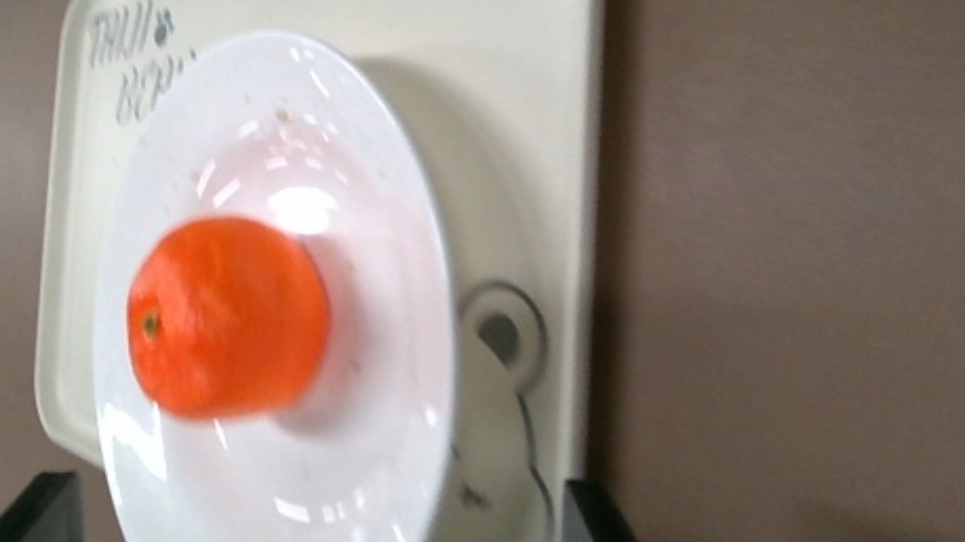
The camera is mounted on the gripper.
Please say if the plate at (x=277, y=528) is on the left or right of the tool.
left
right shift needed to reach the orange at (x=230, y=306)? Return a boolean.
false
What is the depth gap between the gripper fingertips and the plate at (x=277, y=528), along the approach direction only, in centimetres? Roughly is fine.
12 cm
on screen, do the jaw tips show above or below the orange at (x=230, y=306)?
below
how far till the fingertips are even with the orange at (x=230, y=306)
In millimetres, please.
101 mm
